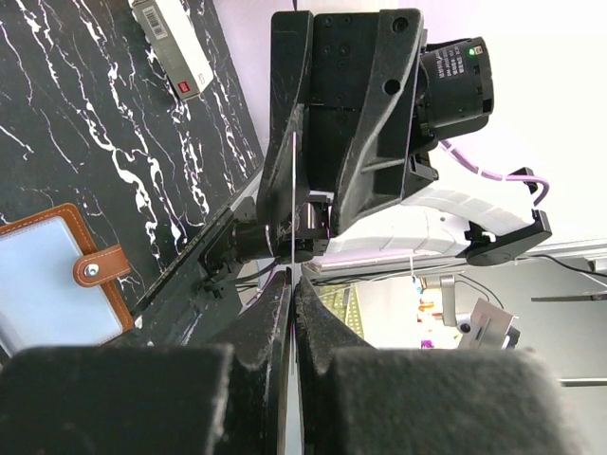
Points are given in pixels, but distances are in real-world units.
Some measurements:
The point at x=347, y=40 lies at a distance from the point at x=255, y=113 of about fifty-five centimetres.
The point at x=518, y=176 lies at a distance from the point at x=346, y=96 of about thirty-four centimetres.
The point at x=208, y=116 lies at a distance from the point at x=574, y=237 of about seventy-three centimetres.
